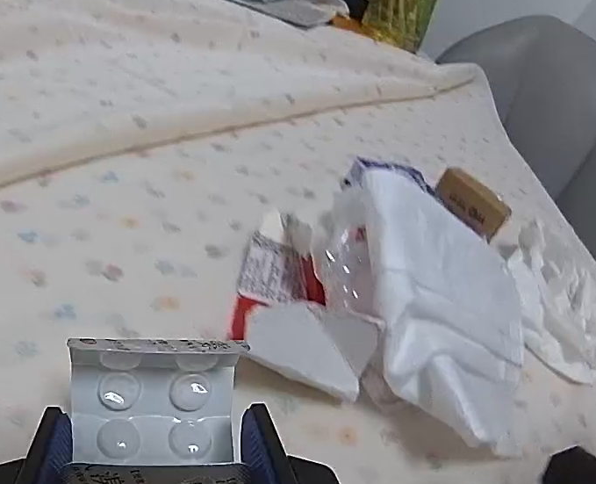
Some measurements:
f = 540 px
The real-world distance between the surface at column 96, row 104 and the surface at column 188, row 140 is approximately 57 mm.
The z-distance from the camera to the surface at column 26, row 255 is 185 mm.
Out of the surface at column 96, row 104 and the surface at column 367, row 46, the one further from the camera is the surface at column 367, row 46.
